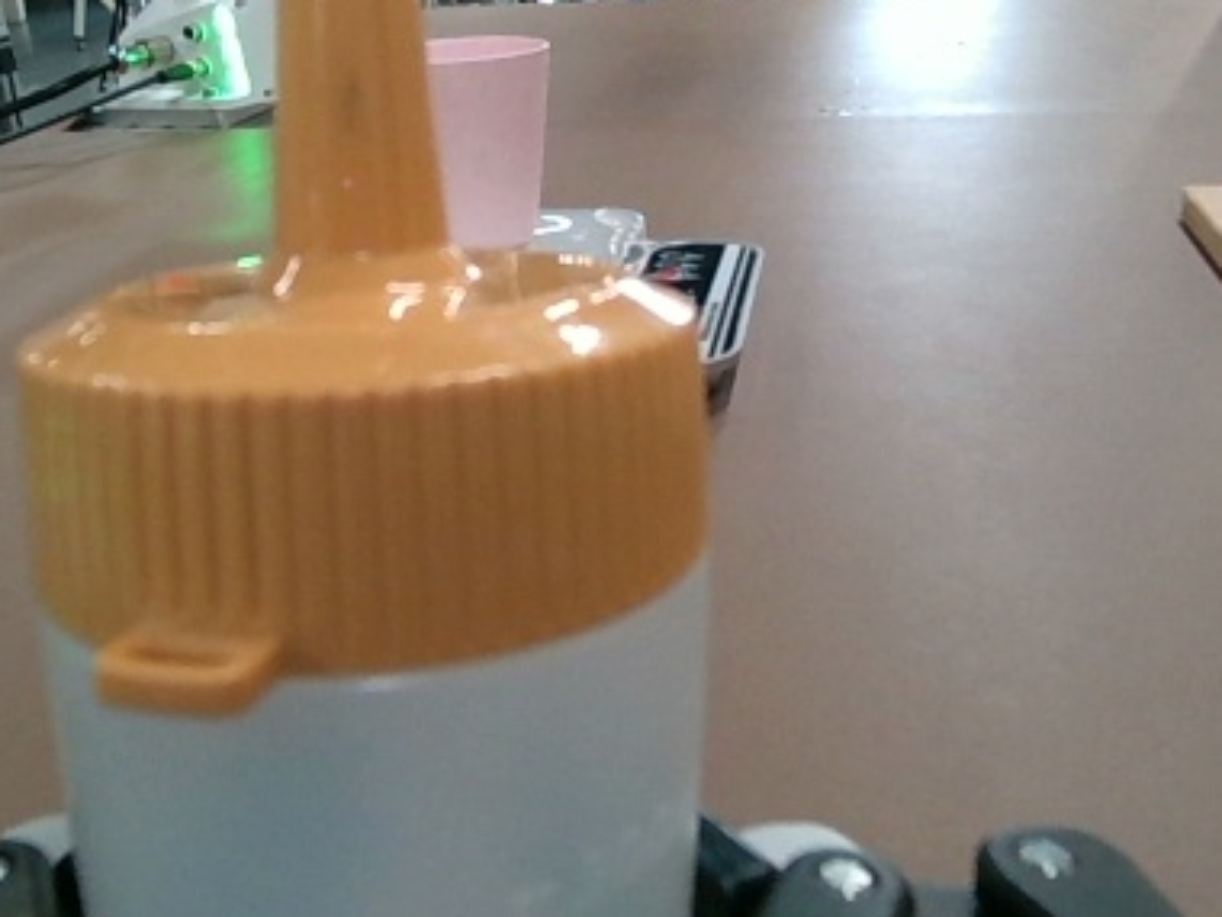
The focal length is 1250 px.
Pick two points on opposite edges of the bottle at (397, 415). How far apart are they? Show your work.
Real span: about 4.7 cm
Edges: (27, 415), (702, 415)
Span in pixels = 702 - 27 = 675 px
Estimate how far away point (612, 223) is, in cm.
56.7
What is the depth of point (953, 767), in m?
0.27
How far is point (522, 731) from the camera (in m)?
0.08
